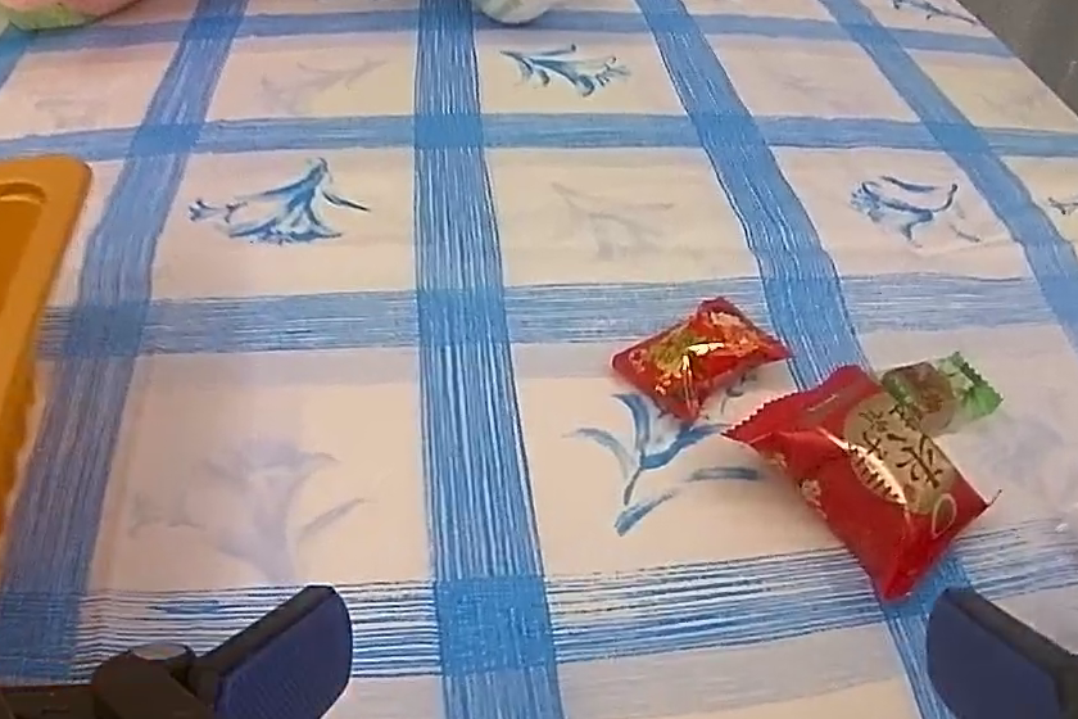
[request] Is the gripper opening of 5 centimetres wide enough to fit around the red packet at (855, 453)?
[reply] yes
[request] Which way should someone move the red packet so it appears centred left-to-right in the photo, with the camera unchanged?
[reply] left
